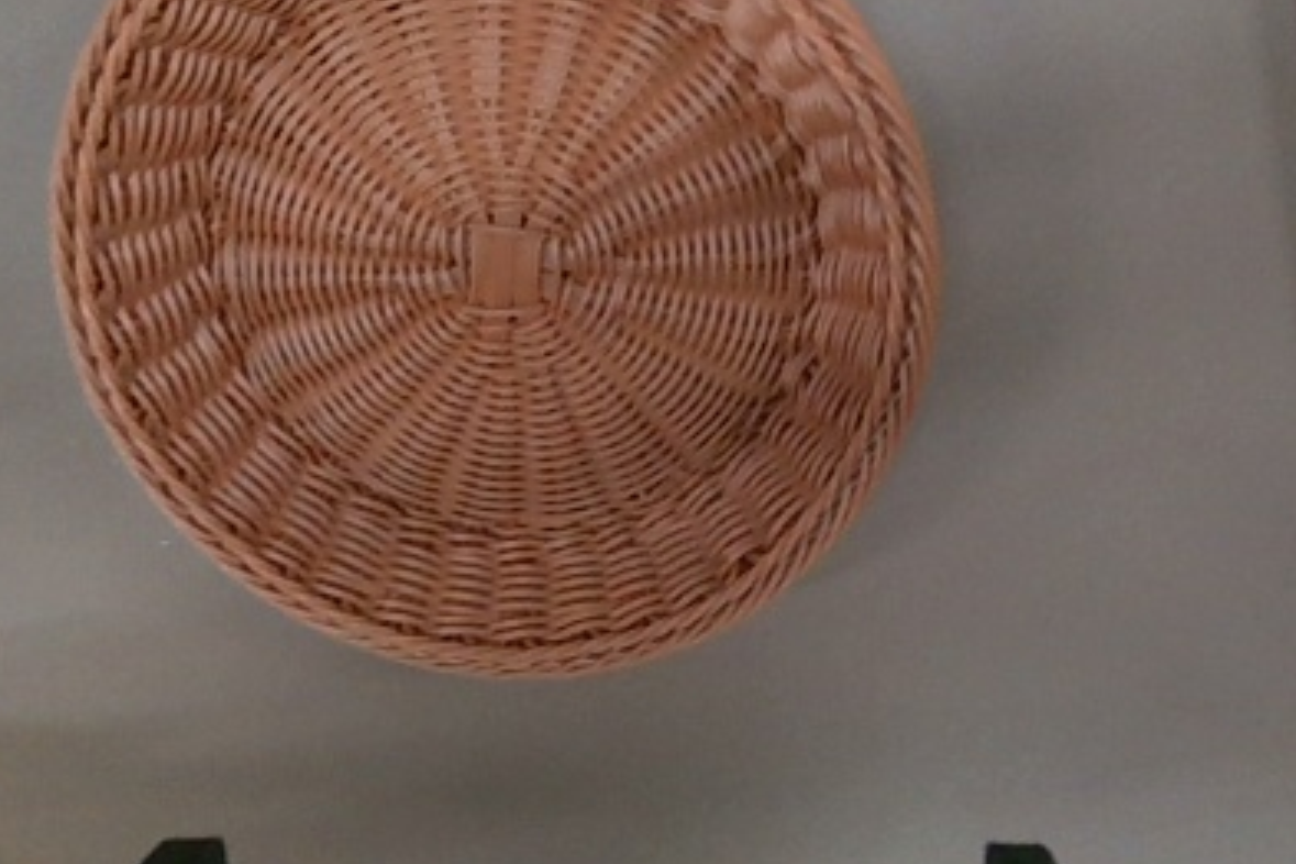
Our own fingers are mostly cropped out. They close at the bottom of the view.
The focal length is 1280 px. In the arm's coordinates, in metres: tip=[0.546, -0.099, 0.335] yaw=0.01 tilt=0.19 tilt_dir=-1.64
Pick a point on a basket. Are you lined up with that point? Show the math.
Basket: at (493, 222)
Where the gripper would land: (684, 293)
Error right in the picture ≈ -0.068 m
Error up in the picture ≈ 0.027 m
Picture right, in the arm's axes = (cos(yaw), sin(yaw)) = (cos(0.01), sin(0.01)) = (1.000, 0.010)
Picture up, in the arm's axes = (-sin(yaw), cos(yaw)) = (-0.010, 1.000)
Move = error right × picture right + error up × picture up = -0.068 × (1.000, 0.010) + 0.027 × (-0.010, 1.000) = (-0.068, 0.026) m
Target = tip + move = (0.546, -0.099) + (-0.068, 0.026) = (0.478, -0.073) m
Distance to move = √((-0.068)² + 0.026²) = 0.073 m
Lined up (within 0.02 m)? 0.073 ≥ 0.02, so no
